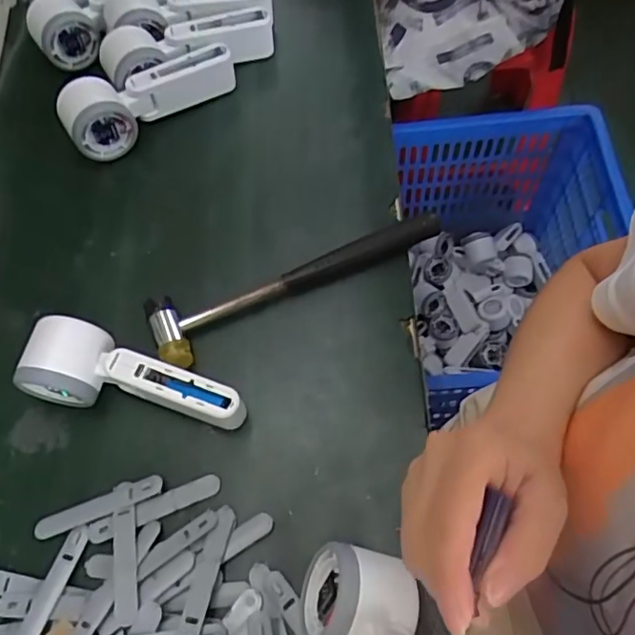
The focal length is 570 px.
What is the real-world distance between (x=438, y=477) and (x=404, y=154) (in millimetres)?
895

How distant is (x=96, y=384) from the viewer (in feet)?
1.381

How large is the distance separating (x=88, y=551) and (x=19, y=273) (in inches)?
9.53

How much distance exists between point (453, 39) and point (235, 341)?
0.731 m

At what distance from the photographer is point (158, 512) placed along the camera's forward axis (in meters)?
0.405

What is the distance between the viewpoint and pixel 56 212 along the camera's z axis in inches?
19.80

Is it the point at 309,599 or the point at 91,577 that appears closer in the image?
the point at 309,599

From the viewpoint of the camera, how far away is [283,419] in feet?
1.430

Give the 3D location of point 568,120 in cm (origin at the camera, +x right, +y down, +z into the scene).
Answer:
(44.9, -35.2, 102.5)

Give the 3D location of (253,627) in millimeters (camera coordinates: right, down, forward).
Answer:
(-40, 192, 355)

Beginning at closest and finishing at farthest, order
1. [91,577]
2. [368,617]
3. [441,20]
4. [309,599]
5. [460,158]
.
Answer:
[368,617] < [309,599] < [91,577] < [441,20] < [460,158]

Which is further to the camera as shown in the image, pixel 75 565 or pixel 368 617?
pixel 75 565

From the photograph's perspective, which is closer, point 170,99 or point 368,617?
point 368,617

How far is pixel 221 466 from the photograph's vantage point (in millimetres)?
420

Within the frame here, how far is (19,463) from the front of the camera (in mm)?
432

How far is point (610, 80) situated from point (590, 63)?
96 mm

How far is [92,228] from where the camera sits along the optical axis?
0.513m

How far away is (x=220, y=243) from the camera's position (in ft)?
1.765

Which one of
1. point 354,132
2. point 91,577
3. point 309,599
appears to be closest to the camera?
point 309,599

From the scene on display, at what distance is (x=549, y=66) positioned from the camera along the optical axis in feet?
3.473

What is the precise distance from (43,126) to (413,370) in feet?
1.284

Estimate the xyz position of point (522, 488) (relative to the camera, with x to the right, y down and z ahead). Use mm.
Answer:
(90, 75, 252)

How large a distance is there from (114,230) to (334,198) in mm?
202
